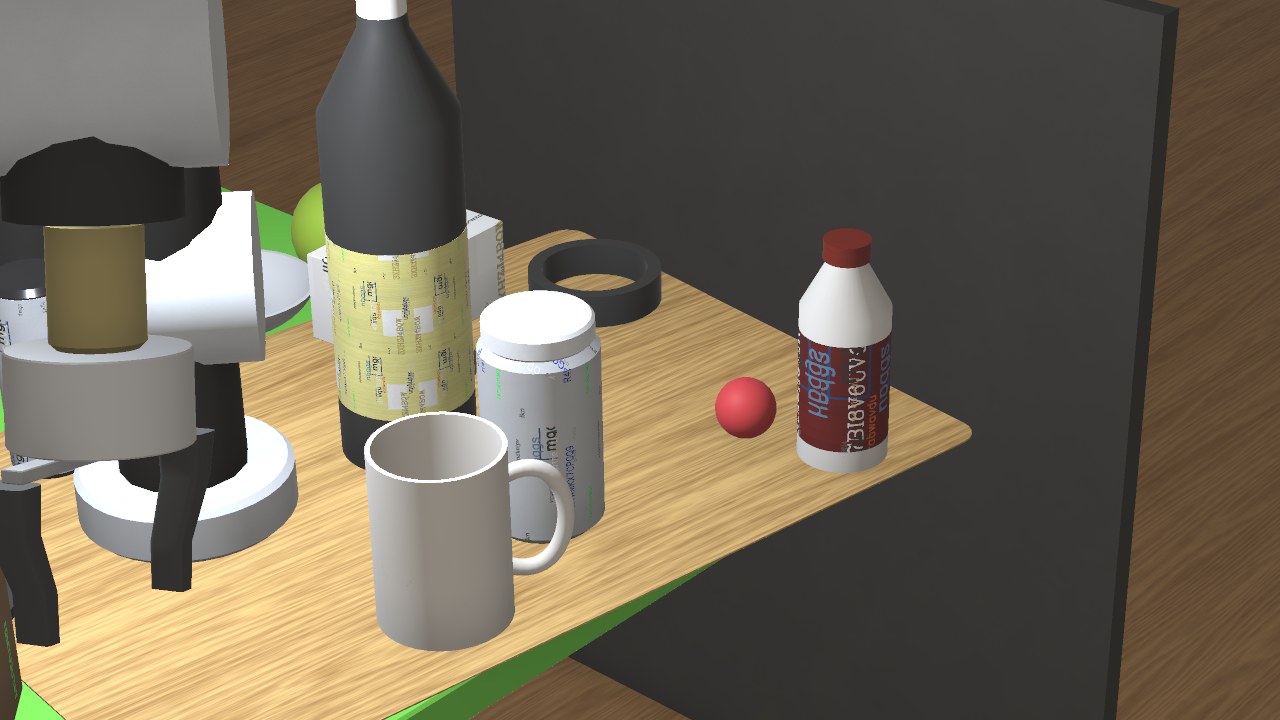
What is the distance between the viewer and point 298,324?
1.806 m

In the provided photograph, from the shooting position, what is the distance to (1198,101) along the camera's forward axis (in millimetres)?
3738

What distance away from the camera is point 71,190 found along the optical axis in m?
1.068

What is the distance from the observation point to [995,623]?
209.1 centimetres

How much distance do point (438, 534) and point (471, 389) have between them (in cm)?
23.1

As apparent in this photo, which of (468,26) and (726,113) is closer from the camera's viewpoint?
(726,113)

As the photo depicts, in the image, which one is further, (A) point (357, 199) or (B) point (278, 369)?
(B) point (278, 369)

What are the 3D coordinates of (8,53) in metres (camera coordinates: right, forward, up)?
(-0.259, 1.044, 0.126)

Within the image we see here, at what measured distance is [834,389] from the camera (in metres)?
1.585

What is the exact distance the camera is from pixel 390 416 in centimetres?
159.7

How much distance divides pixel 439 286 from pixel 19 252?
13.76 inches

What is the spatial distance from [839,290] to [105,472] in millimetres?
463

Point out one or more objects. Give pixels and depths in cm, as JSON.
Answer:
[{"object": "mug", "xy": [449, 529], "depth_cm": 140.7}]

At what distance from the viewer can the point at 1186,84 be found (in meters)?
3.797

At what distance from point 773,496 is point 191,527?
19.79 inches

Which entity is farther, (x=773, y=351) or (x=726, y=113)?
(x=726, y=113)

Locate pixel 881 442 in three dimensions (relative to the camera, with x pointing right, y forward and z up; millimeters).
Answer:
(153, 1615, -52)

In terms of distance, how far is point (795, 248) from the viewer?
2.090 m
